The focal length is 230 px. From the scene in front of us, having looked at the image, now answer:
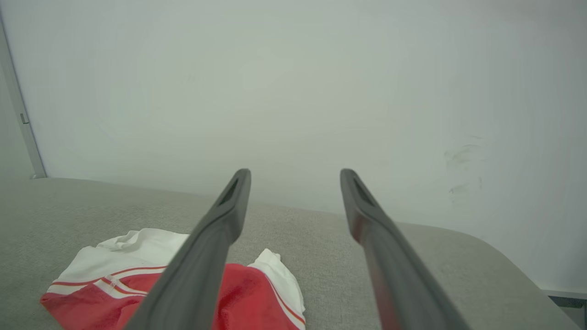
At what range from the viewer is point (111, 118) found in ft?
2.222

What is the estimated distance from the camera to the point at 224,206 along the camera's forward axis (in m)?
0.086

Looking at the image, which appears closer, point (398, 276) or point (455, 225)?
point (398, 276)

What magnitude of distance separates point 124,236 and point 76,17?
0.697 metres

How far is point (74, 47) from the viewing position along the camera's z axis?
62.5 centimetres

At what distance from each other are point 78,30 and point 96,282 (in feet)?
2.471

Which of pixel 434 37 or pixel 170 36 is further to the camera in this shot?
pixel 170 36

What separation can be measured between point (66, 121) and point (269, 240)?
0.832m

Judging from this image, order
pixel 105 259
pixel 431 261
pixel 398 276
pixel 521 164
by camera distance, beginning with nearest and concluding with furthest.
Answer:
pixel 398 276 < pixel 105 259 < pixel 431 261 < pixel 521 164

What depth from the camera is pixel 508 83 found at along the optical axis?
502mm

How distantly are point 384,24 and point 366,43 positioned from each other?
0.056m

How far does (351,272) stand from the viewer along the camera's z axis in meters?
0.308

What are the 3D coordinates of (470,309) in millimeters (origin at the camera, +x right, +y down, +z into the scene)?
(224, 184, 268)

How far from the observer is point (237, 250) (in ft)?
1.085

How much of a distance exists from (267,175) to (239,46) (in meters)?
0.352

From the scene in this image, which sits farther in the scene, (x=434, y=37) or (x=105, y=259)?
(x=434, y=37)

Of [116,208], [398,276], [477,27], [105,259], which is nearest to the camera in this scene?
[398,276]

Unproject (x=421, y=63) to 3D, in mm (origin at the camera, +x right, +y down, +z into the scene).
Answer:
(303, -233, 518)

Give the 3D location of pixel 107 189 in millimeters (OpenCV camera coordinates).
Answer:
(-421, 60, 497)

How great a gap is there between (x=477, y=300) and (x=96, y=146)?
1.019 meters

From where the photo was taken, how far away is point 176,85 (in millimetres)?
615

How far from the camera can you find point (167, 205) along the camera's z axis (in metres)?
0.443

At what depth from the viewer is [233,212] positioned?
8.4cm
